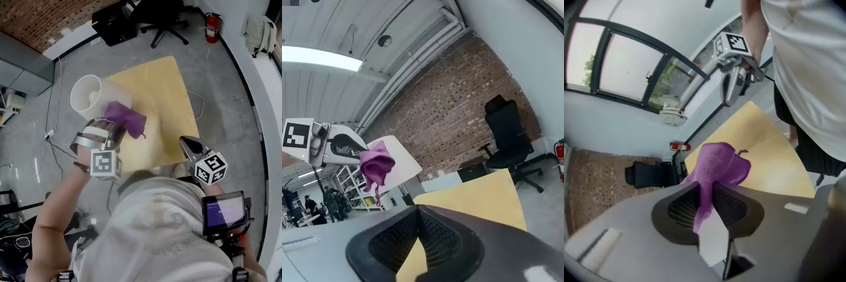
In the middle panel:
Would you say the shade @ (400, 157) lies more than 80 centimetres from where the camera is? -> no
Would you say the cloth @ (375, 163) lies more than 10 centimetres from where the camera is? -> yes
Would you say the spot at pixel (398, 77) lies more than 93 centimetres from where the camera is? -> yes
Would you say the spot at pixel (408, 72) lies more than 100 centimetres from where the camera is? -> yes
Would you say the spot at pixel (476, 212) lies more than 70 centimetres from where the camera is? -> no
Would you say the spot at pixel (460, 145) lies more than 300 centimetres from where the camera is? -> no
